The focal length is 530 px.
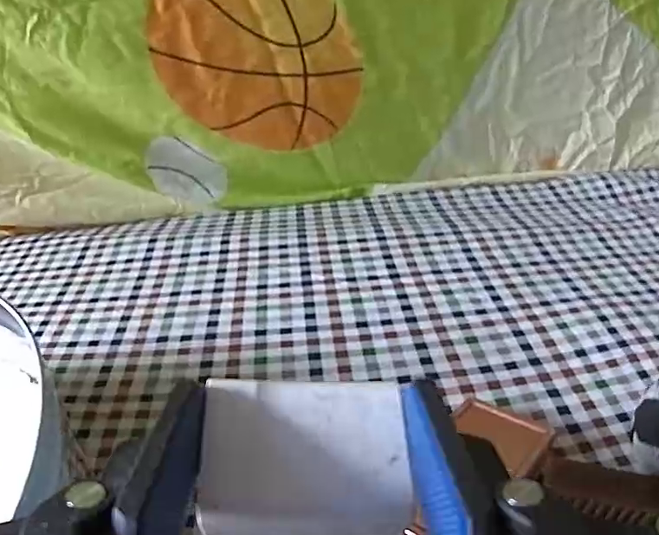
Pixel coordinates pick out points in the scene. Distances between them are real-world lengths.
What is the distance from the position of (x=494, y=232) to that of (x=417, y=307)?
0.374 feet

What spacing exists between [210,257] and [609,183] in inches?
14.04

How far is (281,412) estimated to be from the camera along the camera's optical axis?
0.116 m

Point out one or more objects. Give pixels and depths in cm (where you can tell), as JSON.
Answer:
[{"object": "basketball-print sheet", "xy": [249, 48], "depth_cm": 35.3}, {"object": "white block", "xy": [306, 455], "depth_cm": 10.9}, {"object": "round metal tin", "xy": [31, 363]}]

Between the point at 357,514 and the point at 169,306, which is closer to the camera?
the point at 357,514

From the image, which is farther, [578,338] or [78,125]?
[78,125]

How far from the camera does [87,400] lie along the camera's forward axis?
0.240 meters

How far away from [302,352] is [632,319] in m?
0.194

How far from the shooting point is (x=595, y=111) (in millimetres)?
431

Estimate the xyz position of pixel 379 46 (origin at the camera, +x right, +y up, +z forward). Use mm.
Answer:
(39, 165, 371)

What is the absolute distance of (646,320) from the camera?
0.892 feet

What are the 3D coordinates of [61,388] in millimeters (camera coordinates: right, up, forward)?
(-140, -64, 247)

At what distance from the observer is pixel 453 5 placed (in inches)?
14.34

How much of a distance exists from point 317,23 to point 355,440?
322mm

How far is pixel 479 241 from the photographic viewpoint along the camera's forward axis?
0.369 m

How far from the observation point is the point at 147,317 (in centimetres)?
30.5

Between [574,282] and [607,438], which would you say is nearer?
[607,438]

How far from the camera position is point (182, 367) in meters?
0.263
